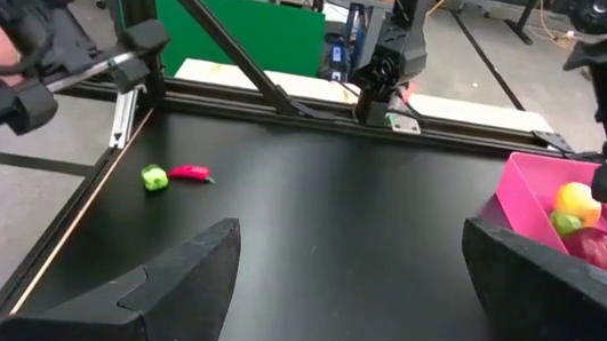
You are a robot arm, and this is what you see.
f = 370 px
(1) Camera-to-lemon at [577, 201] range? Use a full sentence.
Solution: The camera sees the lemon at [577, 201] at a depth of 47.7 cm.
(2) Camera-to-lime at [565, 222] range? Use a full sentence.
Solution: The camera sees the lime at [565, 222] at a depth of 45.8 cm.
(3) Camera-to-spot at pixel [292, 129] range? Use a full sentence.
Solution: The camera sees the spot at pixel [292, 129] at a depth of 61.4 cm.
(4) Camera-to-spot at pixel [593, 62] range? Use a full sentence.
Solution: The camera sees the spot at pixel [593, 62] at a depth of 36.5 cm.
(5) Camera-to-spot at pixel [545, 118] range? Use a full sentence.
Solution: The camera sees the spot at pixel [545, 118] at a depth of 250.9 cm.
